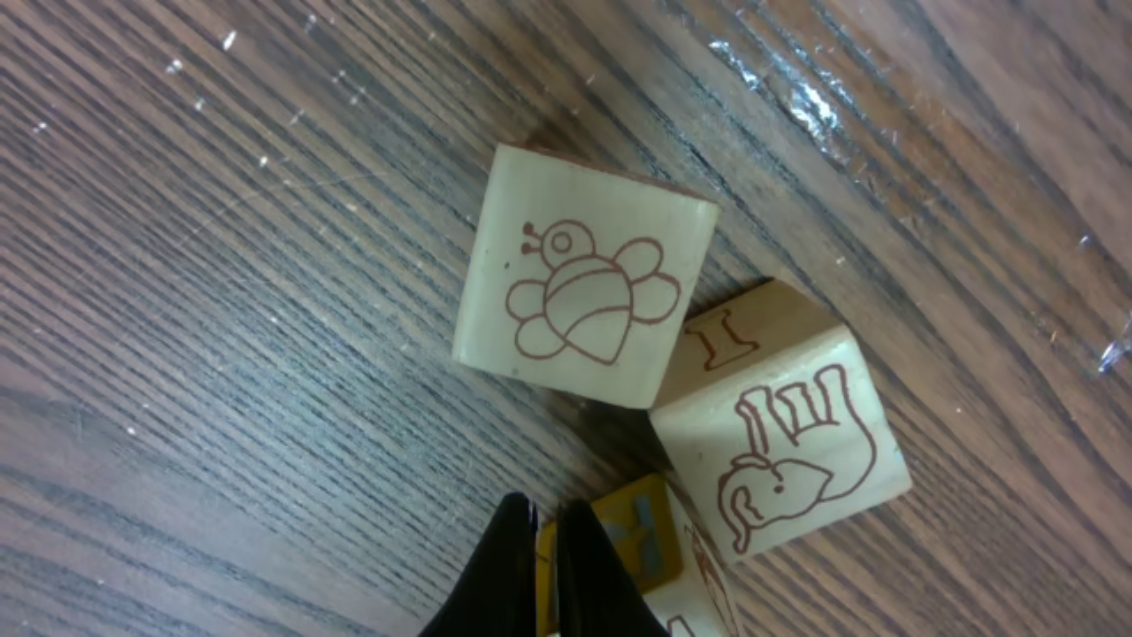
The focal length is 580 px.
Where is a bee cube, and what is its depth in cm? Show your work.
Position in the image: (584, 280)
Opposite edges: (555, 388), (609, 171)
Apparent size = √((609 - 555)² + (388 - 171)²) = 224 px
Actual size ≈ 3.0 cm
Depth = focal length · actual size / apparent size = 580 · 3.0 / 224 = 7.8 cm
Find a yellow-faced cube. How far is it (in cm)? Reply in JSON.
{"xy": [641, 529], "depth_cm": 10.5}
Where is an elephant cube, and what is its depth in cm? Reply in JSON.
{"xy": [787, 441], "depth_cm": 8.2}
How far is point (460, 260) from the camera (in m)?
0.106
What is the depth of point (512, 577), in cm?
6.5
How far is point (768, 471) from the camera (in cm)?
8.3
